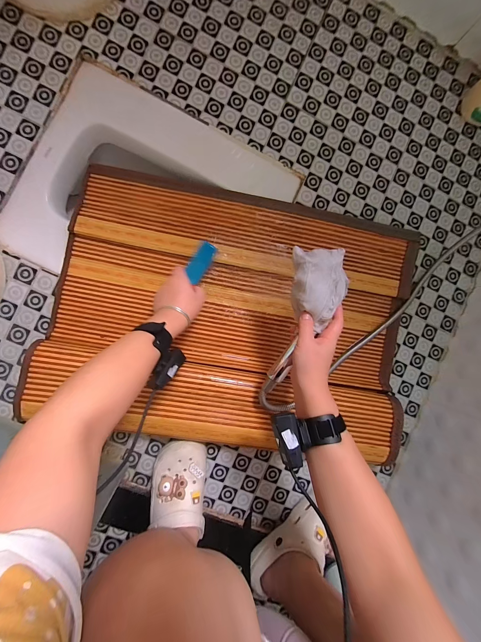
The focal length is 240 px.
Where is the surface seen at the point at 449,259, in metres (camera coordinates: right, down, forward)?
(0.514, -0.152, 0.602)

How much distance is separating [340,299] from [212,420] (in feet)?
1.06

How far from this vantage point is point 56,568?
0.483 ft

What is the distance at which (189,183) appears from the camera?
543mm

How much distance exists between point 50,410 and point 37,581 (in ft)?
0.40

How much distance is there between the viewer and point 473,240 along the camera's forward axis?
0.61m

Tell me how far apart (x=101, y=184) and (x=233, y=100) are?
1.101ft

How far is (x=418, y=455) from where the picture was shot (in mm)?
550

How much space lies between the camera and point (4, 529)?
0.15 m

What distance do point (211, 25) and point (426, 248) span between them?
688 millimetres

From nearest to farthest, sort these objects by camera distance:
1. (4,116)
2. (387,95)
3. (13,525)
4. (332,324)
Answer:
(13,525) → (332,324) → (4,116) → (387,95)

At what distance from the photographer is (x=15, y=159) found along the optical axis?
47.6cm

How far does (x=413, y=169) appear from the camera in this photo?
58.5 cm

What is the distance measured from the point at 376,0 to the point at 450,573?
1175 mm

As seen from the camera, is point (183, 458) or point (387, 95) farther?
point (387, 95)

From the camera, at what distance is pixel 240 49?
20.80 inches

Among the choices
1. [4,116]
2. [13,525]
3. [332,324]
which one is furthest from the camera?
[4,116]

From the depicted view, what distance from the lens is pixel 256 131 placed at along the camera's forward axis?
53.5 cm

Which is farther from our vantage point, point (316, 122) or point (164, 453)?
point (316, 122)

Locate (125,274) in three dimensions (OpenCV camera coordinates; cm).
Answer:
(-23.9, -9.7, 50.8)

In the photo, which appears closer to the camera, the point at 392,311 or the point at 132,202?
the point at 132,202

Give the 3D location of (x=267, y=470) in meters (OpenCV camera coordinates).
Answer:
(0.061, 0.333, 0.545)

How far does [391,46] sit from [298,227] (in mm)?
493
